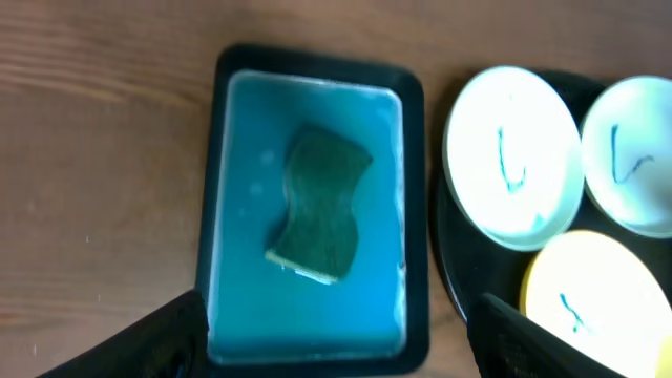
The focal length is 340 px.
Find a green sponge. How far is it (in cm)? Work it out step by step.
Pixel: (313, 248)
Edges: (305, 275), (338, 137)
Size in the image = √((338 − 305)² + (275 − 137)²) = 142 px
Physical size ≈ 12.3 cm
Distance = focal length × physical size ÷ size in the image = 340 × 12.3 ÷ 142 = 29.5 cm
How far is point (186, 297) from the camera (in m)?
0.08
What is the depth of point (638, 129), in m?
0.40
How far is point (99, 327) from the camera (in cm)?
26.0
